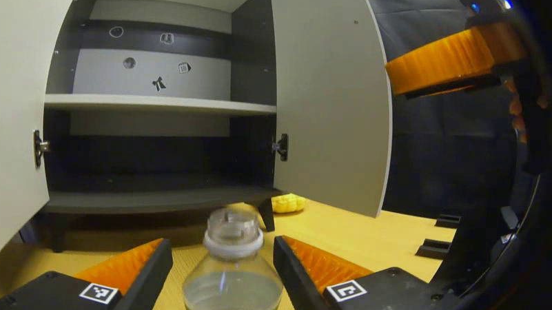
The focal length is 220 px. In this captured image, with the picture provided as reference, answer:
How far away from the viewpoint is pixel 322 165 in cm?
39.5

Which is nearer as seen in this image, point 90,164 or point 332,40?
point 332,40

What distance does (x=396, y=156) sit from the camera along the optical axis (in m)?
0.944

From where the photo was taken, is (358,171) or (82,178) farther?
(82,178)

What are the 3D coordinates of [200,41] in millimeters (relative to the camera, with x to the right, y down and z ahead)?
(-226, -417, 593)

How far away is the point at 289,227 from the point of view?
1.885 feet

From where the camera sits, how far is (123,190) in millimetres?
371

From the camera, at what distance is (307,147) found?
0.420m

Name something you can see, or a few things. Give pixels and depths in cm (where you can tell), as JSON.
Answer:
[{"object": "wooden table", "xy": [373, 237], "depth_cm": 50.3}, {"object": "bottle", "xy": [233, 293]}, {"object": "cabinet", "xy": [160, 106], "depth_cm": 34.3}]

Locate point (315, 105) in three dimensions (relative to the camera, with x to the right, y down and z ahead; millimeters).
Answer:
(77, -100, 395)

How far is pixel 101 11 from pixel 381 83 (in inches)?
30.53

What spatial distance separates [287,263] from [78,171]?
2.001ft

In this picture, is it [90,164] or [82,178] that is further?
[90,164]

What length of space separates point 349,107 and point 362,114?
0.029m

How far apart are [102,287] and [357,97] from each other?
0.377 m

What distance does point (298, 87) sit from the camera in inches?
16.70

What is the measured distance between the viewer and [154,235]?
1.436 ft

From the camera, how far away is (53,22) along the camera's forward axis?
13.8 centimetres
